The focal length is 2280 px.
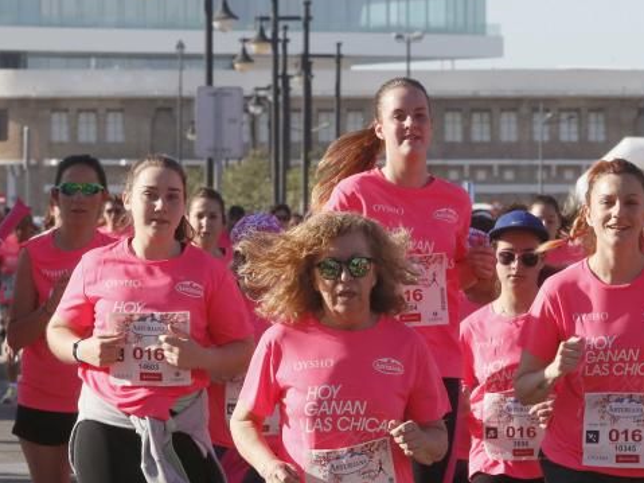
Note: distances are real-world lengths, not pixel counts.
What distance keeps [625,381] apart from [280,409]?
109 centimetres

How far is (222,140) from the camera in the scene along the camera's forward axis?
3093 cm

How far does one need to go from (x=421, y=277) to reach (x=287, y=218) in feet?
54.2

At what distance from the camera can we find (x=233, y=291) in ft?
23.9

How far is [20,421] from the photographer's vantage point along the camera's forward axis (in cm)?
857

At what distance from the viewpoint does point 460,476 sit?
28.2 feet

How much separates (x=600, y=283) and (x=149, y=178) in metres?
1.50

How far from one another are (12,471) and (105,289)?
878 centimetres

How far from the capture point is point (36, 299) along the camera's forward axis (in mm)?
8540

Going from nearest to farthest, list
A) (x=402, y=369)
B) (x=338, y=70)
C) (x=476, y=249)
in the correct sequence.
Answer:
(x=402, y=369) < (x=476, y=249) < (x=338, y=70)

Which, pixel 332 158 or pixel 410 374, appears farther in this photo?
pixel 332 158

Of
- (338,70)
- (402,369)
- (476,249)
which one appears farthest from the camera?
(338,70)

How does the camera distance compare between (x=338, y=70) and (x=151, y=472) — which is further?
(x=338, y=70)

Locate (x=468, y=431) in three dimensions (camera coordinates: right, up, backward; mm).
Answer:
(508, -656, -7870)

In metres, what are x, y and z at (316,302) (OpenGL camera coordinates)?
(-0.01, -0.17, -6.31)

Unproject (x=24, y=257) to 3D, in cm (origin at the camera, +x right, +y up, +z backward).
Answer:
(-112, -6, -860)

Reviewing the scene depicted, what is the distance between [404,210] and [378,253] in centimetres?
123

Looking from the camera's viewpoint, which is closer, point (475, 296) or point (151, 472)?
point (151, 472)

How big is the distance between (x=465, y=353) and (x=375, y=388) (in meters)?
2.07

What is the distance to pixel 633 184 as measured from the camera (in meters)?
6.96

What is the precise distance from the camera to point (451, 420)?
7202 millimetres

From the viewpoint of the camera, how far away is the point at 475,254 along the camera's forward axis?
7.75 m

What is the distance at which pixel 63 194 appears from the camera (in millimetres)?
8668
